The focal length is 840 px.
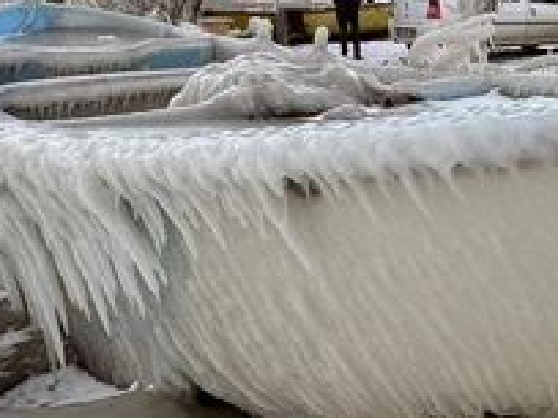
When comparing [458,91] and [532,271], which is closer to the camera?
[532,271]

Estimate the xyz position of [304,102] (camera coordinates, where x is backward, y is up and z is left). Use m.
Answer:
(-2.32, 0.29, -0.08)

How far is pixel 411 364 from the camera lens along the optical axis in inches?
49.8

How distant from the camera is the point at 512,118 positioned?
1015 mm

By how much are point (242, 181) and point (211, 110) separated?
1.03m

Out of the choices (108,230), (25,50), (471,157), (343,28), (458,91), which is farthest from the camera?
(343,28)

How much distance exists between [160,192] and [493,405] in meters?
0.62

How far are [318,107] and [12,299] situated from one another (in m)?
0.92

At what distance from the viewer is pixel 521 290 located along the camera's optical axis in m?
1.10

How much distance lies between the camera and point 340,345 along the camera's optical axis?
4.32ft

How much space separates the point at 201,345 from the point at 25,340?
38.6 inches

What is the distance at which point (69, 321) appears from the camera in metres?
2.09

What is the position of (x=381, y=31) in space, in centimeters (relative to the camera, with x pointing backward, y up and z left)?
(-1596, 334, -199)

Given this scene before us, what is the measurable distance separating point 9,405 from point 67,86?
1.54 metres

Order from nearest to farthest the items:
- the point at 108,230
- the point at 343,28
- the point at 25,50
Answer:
the point at 108,230 → the point at 25,50 → the point at 343,28

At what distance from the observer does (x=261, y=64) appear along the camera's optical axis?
2487 millimetres

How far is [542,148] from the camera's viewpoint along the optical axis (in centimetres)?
99

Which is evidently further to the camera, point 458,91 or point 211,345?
point 458,91

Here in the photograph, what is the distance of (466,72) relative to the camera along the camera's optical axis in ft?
9.81

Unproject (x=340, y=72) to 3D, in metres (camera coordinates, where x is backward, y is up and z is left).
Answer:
(-2.56, 0.41, -0.20)

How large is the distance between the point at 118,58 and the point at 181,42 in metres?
0.36

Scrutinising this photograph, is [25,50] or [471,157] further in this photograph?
[25,50]

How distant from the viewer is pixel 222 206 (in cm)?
128
